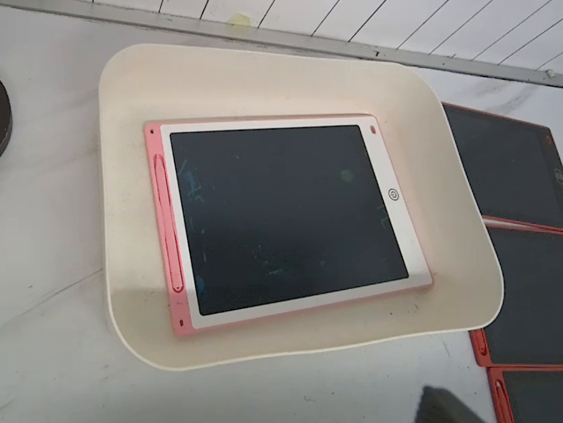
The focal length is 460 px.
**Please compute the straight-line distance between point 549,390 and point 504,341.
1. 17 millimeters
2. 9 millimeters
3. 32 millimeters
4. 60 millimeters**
4.

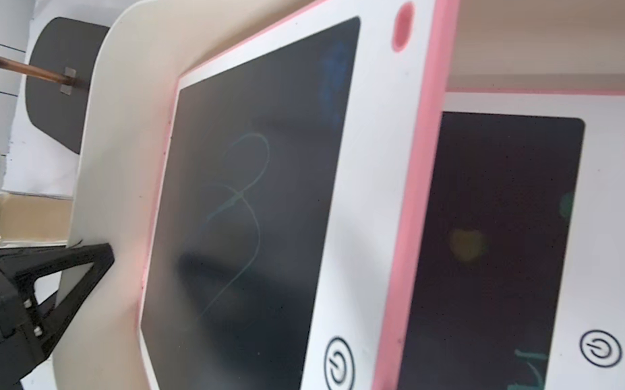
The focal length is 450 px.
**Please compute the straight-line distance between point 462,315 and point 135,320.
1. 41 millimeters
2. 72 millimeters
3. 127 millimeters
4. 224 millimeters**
4.

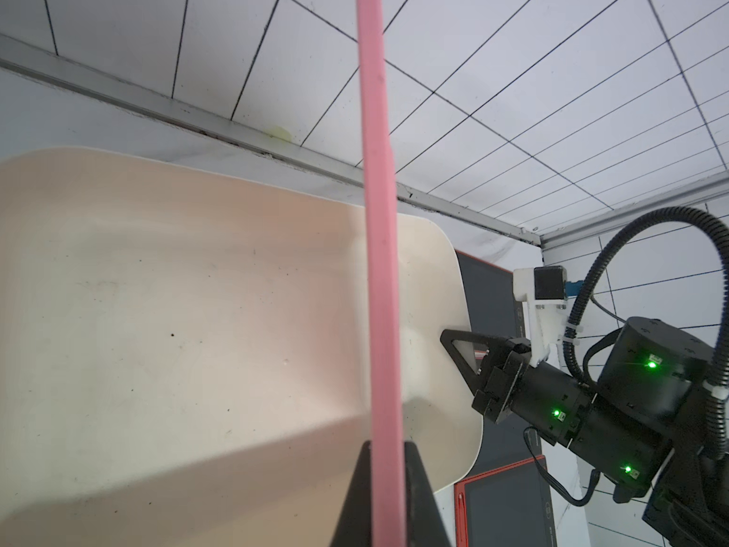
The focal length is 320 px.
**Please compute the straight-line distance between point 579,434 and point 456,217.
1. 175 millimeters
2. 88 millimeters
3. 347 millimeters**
3.

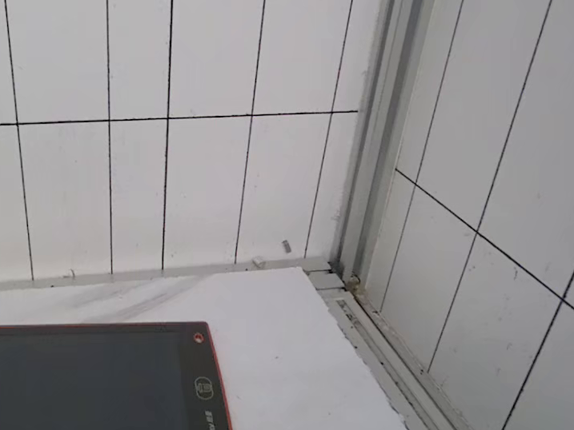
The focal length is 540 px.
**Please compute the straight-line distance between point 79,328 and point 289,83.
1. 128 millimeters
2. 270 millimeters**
2.

